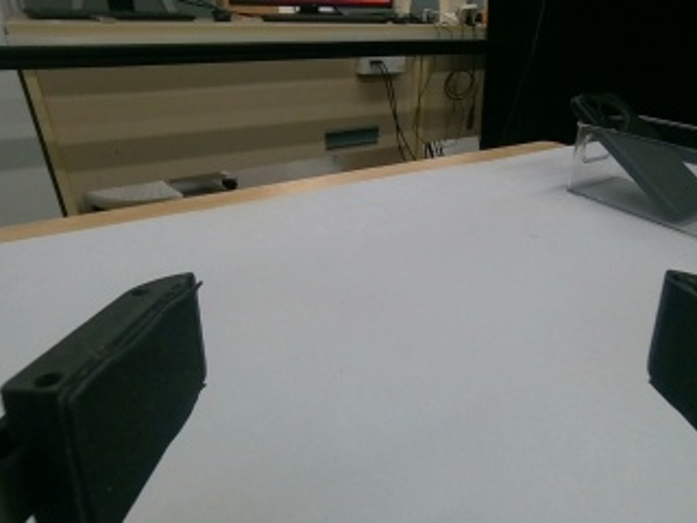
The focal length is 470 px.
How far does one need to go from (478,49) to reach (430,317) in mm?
1346

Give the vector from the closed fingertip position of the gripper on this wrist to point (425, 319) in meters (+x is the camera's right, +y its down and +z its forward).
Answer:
(0.031, 0.029, 0.180)

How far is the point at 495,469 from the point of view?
19.3 cm

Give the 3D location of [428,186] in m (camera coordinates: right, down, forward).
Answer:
(0.087, -0.082, 0.511)

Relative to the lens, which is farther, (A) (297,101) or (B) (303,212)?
(A) (297,101)

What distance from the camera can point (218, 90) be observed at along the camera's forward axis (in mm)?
1403

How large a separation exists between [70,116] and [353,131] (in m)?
0.849

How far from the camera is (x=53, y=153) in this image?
1.277 metres

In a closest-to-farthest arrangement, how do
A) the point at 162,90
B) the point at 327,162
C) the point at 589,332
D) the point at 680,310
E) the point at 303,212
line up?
the point at 680,310
the point at 589,332
the point at 303,212
the point at 162,90
the point at 327,162

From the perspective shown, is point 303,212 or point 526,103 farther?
point 526,103

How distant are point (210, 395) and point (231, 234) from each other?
0.635 ft

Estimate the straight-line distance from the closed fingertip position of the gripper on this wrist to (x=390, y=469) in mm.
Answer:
115

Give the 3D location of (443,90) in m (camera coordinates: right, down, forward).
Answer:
(0.358, -0.643, 1.753)

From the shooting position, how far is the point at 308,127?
62.32 inches

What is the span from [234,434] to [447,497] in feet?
0.314

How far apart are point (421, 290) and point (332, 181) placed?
0.288m

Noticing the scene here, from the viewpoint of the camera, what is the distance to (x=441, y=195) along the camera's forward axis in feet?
1.603

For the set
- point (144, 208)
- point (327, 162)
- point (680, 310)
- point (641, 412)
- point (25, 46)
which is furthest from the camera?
point (327, 162)

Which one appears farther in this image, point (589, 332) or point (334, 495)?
point (589, 332)

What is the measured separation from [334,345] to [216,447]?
0.086 metres

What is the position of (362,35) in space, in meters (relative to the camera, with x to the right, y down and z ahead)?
(0.045, -0.690, 1.437)

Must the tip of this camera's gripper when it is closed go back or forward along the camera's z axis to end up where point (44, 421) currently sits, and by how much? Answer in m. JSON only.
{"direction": "back", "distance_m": 0.055}

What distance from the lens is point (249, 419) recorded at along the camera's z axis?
0.722 ft

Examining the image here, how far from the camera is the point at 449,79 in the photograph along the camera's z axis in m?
1.742

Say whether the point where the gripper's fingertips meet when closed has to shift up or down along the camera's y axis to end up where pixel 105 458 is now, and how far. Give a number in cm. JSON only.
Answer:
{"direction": "down", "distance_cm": 1.9}

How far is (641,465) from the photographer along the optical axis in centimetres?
19.3

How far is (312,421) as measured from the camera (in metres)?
0.219
